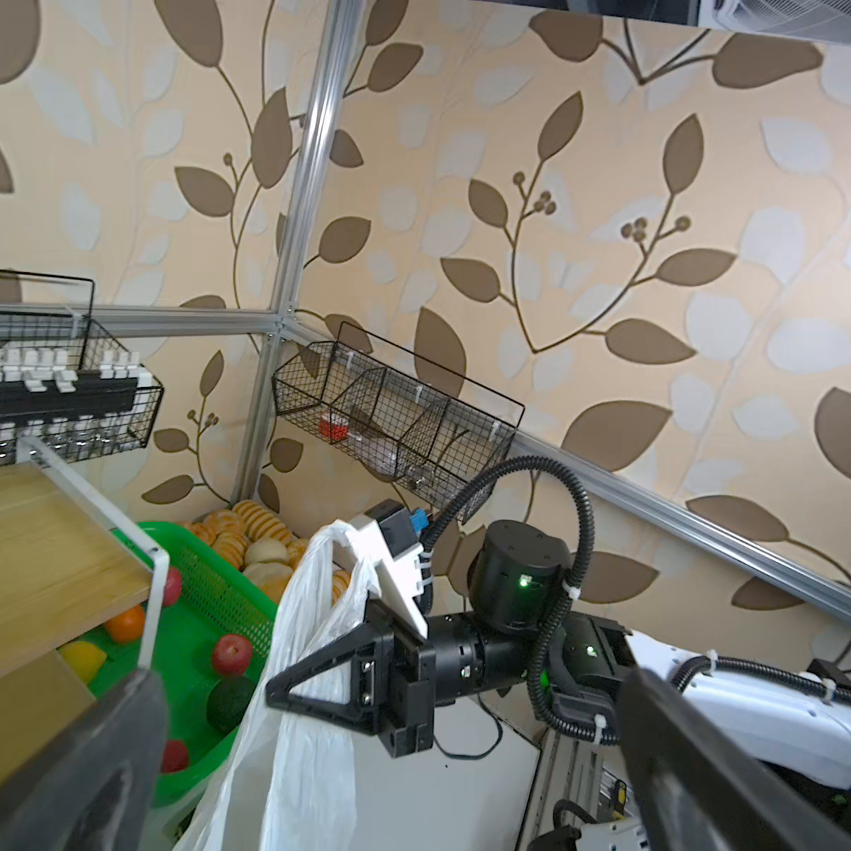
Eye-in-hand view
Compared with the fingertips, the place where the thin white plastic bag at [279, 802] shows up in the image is lower.
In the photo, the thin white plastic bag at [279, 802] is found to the left of the gripper.
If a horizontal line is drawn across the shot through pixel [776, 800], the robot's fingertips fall above it.
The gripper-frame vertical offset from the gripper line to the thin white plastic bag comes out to 0.27 m down.
